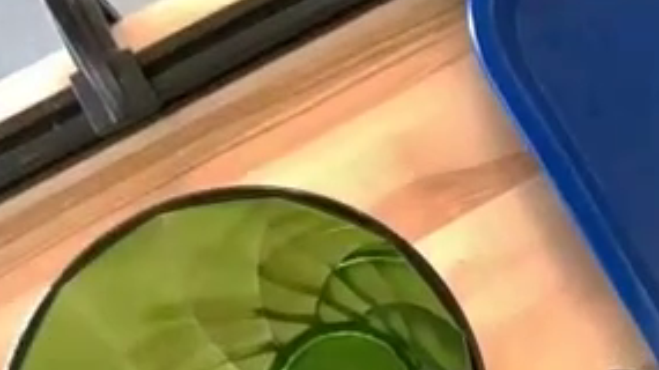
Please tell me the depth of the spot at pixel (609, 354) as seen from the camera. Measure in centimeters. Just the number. 27.9
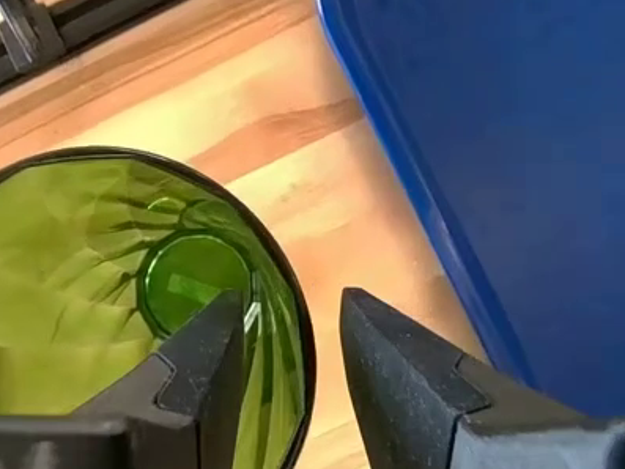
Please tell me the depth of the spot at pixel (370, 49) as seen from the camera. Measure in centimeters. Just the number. 26.1
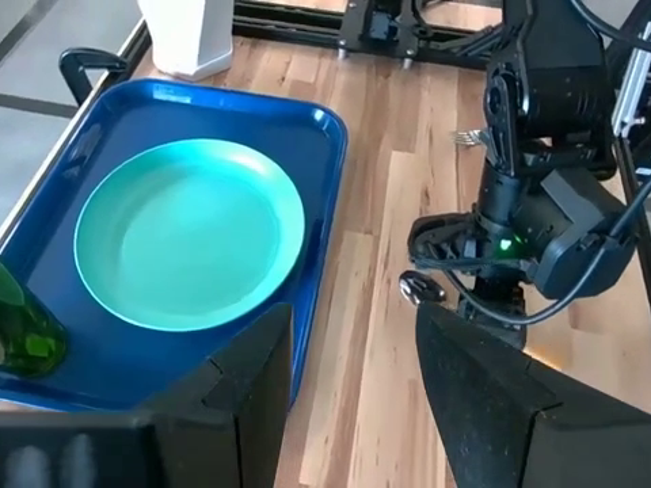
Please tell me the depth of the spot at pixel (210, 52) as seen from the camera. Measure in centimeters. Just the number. 65.7
